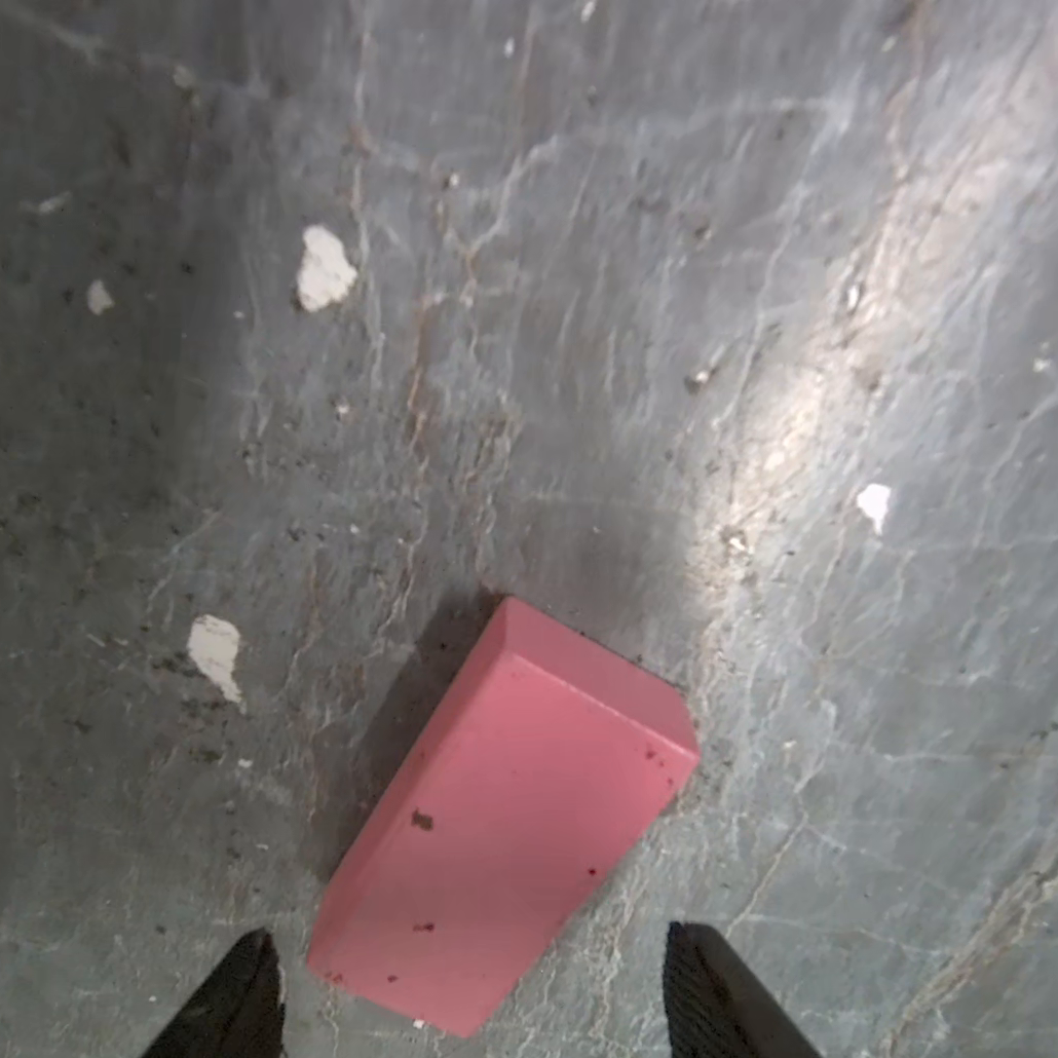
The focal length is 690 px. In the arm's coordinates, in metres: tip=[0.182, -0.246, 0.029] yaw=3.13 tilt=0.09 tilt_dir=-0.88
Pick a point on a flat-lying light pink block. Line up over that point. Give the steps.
Flat-lying light pink block: pixel (550, 759)
Where the gripper would land: (478, 950)
Error right in the image ≈ 0.010 m
Error up in the image ≈ 0.032 m
Image right, in the arm's axes = (cos(yaw), sin(yaw)) = (cos(3.13), sin(3.13)) = (-1.000, 0.012)
Image up, in the arm's axes = (-sin(yaw), cos(yaw)) = (-0.012, -1.000)
Move = error right × image right + error up × image up = 0.010 × (-1.000, 0.012) + 0.032 × (-0.012, -1.000) = (-0.010, -0.032) m
Target = tip + move = (0.182, -0.246) + (-0.010, -0.032) = (0.172, -0.278) m
Distance to move = √((-0.010)² + (-0.032)²) = 0.034 m
Lined up before the move (within 0.02 m)? 0.034 ≥ 0.02, so no
